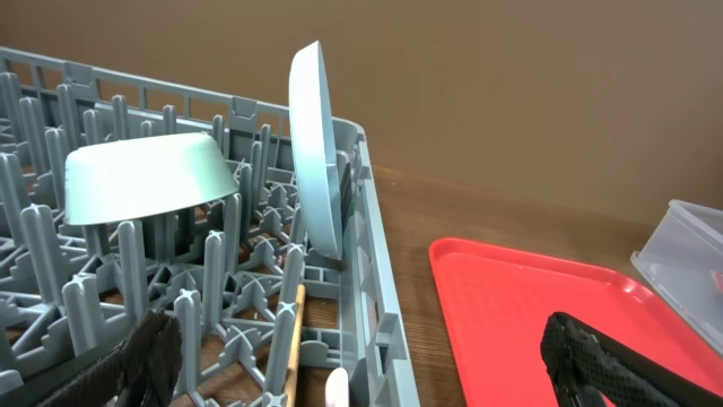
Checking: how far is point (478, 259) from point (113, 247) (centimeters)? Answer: 37.9 centimeters
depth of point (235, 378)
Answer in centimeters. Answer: 25.1 centimeters
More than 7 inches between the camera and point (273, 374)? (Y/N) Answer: Y
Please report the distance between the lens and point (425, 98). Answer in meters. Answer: 0.571 meters
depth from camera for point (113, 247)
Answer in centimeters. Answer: 30.2 centimeters
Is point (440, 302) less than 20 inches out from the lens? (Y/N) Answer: Y
